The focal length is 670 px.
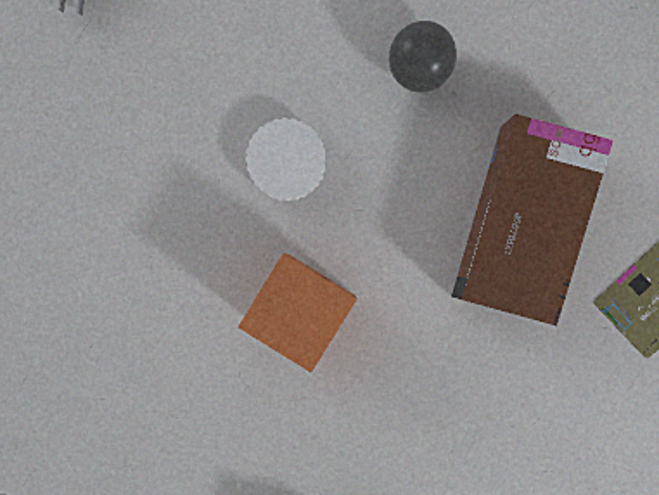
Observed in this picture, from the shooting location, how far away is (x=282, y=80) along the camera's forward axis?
463 mm

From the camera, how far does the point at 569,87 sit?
18.05 inches

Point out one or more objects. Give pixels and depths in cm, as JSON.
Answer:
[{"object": "cube", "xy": [298, 312], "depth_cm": 40.5}, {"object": "ball", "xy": [422, 56], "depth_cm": 41.9}, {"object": "box", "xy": [531, 218], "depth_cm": 41.7}, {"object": "cap", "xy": [286, 160], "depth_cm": 44.7}]

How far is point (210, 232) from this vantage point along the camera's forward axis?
46.1cm

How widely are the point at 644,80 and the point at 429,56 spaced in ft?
0.498

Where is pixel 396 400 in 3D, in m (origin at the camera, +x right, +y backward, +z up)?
(0.046, -0.456, -0.106)

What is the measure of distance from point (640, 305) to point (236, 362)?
0.277 m

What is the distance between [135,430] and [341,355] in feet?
0.505

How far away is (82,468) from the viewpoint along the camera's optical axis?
45.9 centimetres

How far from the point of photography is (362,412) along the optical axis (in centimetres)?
45.6

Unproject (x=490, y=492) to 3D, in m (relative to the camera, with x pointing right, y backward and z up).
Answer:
(0.112, -0.453, -0.170)

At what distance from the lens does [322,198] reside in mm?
460

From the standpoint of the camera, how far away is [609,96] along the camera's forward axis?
458 millimetres

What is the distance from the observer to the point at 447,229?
1.502ft
